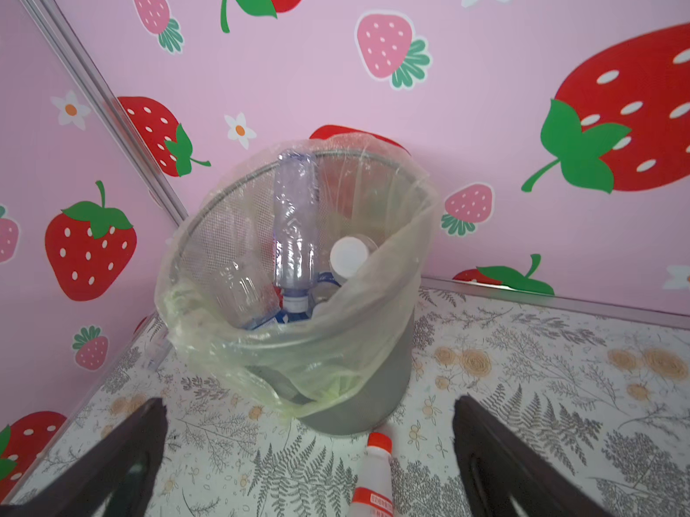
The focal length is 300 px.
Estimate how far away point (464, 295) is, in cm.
51.0
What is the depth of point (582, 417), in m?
0.358
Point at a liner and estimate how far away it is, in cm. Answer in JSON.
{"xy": [304, 365], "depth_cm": 21.4}
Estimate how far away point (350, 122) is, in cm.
43.6
